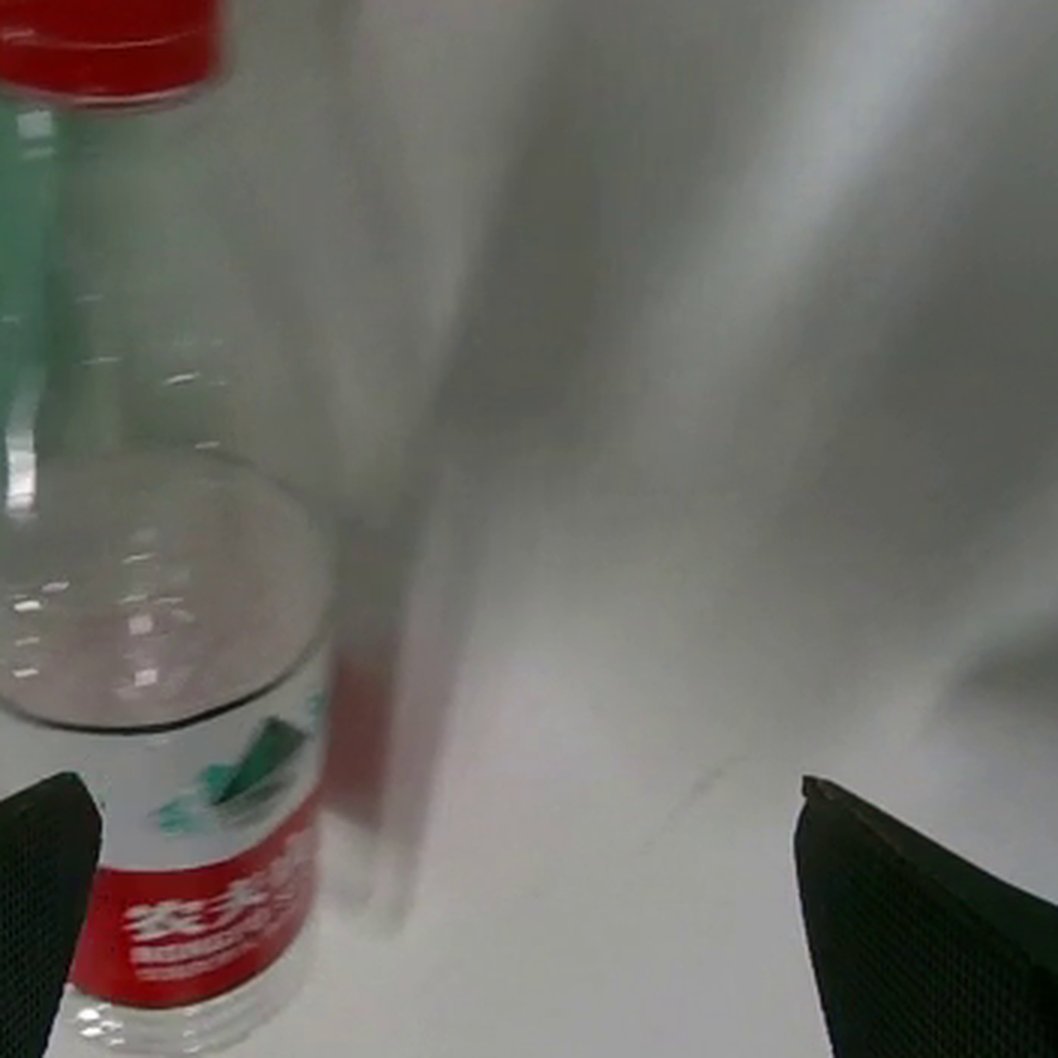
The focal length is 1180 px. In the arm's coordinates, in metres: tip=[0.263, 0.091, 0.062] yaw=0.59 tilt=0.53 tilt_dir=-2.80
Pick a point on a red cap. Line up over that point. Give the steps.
Red cap: at (85, 19)
Spot straight below the gripper: (625, 583)
Gap right in the image ≈ -0.046 m
Gap up in the image ≈ 0.082 m
Image right, in the arm's axes = (cos(yaw), sin(yaw)) = (cos(0.59), sin(0.59)) = (0.831, 0.556)
Image up, in the arm's axes = (-sin(yaw), cos(yaw)) = (-0.556, 0.831)
Move = gap right × image right + gap up × image up = -0.046 × (0.831, 0.556) + 0.082 × (-0.556, 0.831) = (-0.084, 0.043) m
Goal = tip + move = (0.263, 0.091) + (-0.084, 0.043) = (0.179, 0.134) m
Length of the move = √((-0.084)² + 0.043²) = 0.094 m
Lined up before the move (within 0.02 m)? 0.094 ≥ 0.02, so no
